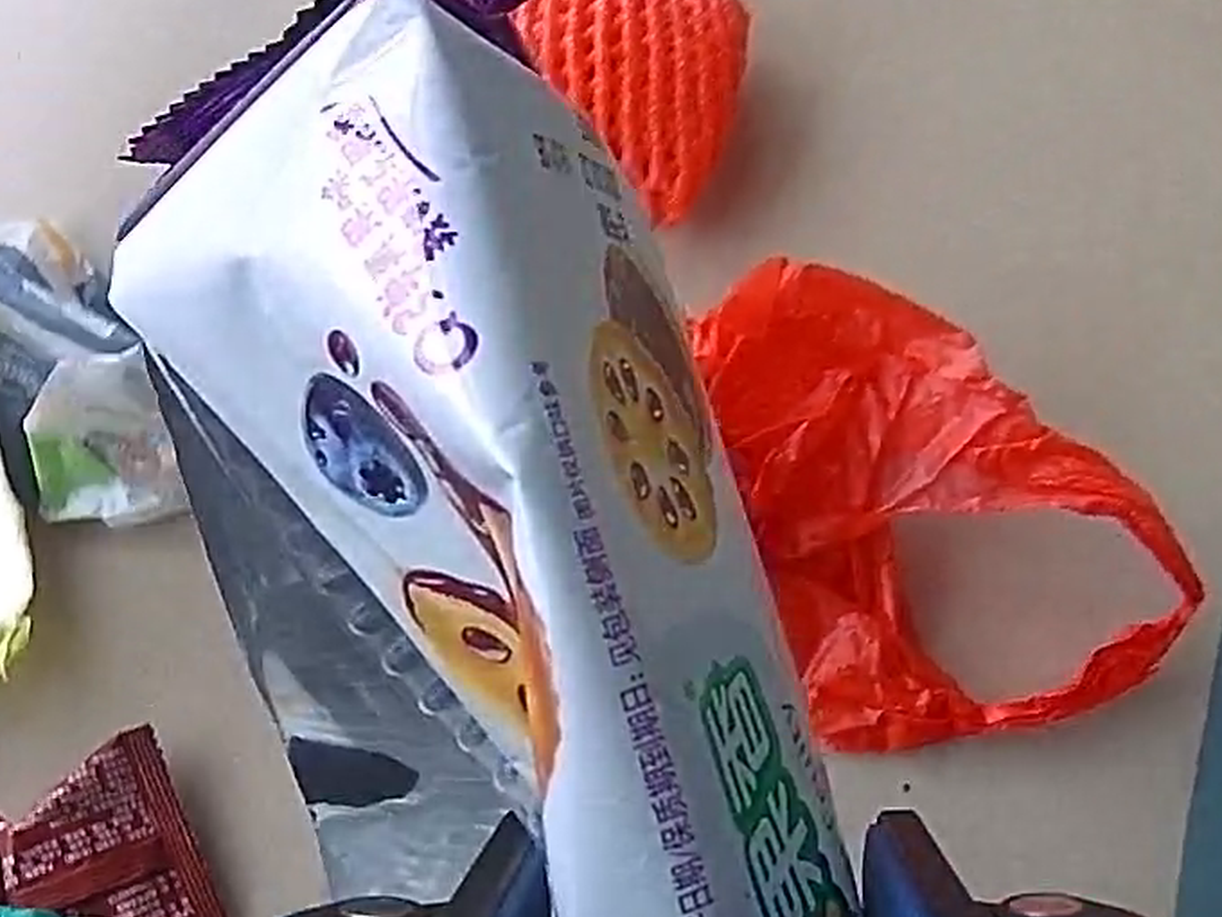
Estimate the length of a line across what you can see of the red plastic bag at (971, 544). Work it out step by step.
Actual size ≈ 12.7 cm
Edge pixels: (890, 292), (1031, 726)
Size in pixels = √((1031 − 890)² + (726 − 292)²) = 456 px
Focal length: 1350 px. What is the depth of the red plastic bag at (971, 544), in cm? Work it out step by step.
Depth = focal length × actual size / size in pixels = 1350 × 12.7 / 456 = 37.6 cm
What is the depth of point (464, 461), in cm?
12.2
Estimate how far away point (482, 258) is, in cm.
12.3
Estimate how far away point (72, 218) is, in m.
0.377
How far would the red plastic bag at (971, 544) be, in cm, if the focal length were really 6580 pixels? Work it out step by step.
Depth = focal length × actual size / size in pixels = 6580 × 12.7 / 456 = 183.3 cm
